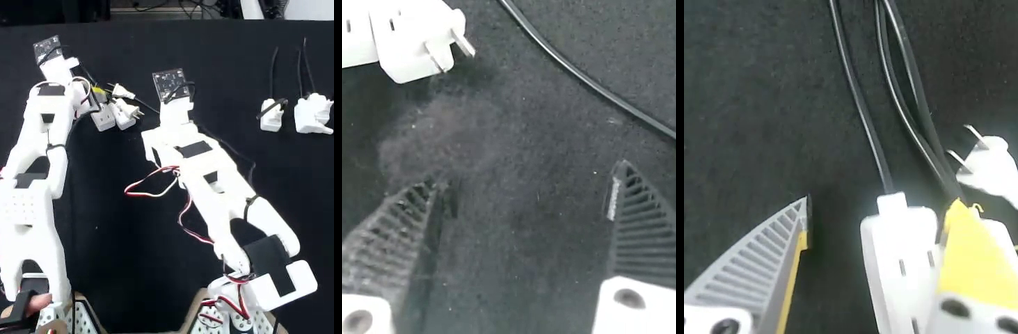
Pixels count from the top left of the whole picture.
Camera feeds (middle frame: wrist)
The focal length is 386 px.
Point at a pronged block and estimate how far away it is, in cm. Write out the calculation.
Location: (415, 22)
Edge pixels: (372, 26), (448, 5)
Apparent span = sqrt((448 - 372)**2 + (26 - 5)**2) = 79 px
Actual span ~ 3.4 cm
Distance from the camera = focal length * actual span / apparent span = 386 * 3.4 / 79 = 16.6 cm
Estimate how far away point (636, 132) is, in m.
0.168
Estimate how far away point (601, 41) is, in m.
0.177
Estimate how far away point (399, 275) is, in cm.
8.7
